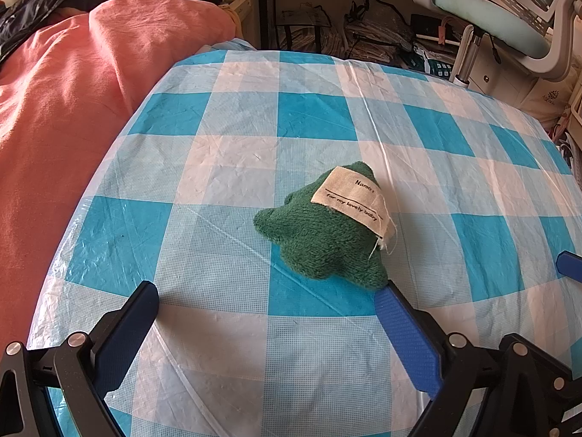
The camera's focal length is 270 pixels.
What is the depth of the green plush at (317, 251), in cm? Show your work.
True size ≈ 3.3 cm
Edge pixels: (291, 269), (360, 223)
Size in the image = √((360 − 291)² + (269 − 223)²) = 83 px
Depth = focal length × true size ÷ size in the image = 270 × 3.3 ÷ 83 = 10.7 cm
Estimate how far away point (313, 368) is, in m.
0.092
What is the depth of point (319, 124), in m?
0.176
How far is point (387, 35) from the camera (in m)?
0.938
